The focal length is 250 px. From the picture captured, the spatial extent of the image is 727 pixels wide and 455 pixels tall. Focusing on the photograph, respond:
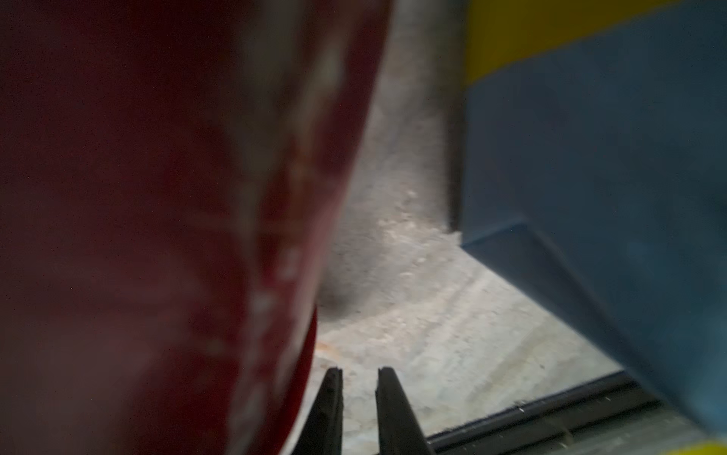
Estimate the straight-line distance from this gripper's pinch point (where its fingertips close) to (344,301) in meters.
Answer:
0.030

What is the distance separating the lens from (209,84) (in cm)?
7.3

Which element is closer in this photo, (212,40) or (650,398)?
(212,40)

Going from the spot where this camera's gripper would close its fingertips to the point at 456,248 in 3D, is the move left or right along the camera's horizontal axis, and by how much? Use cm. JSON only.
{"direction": "right", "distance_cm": 4.3}

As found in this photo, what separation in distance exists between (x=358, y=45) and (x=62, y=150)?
90mm

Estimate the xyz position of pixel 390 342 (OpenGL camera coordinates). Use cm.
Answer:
(1.6, -5.2, -12.8)

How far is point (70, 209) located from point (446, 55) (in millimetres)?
127

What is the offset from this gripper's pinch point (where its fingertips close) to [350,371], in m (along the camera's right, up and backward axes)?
(-0.005, -0.017, -0.037)

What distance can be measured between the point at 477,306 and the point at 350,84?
10.9 centimetres

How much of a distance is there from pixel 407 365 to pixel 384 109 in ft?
0.385

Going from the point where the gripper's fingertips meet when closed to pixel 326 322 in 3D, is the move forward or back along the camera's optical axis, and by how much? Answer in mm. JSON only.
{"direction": "forward", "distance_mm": 24}

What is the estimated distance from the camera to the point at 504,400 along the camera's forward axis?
0.157 meters

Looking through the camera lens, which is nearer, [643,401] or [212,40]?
[212,40]

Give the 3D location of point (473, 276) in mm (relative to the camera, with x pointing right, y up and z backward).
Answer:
(54, -19, -119)

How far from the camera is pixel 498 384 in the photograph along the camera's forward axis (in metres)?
0.150

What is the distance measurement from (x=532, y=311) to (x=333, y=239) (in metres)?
0.110

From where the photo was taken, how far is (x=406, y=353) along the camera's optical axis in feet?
0.433

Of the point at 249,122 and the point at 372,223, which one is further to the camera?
the point at 372,223

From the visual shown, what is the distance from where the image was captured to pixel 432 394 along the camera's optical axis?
14.7 cm

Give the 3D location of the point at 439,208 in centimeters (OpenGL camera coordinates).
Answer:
(3.3, 0.9, -10.4)

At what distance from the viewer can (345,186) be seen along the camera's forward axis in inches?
3.69

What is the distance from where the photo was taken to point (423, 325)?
12.6 centimetres

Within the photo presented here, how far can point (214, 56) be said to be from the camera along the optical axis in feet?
0.231

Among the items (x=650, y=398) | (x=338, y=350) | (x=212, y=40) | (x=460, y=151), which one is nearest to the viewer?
(x=212, y=40)

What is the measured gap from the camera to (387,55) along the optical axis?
0.270 feet

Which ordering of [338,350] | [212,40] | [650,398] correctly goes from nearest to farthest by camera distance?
[212,40] → [338,350] → [650,398]
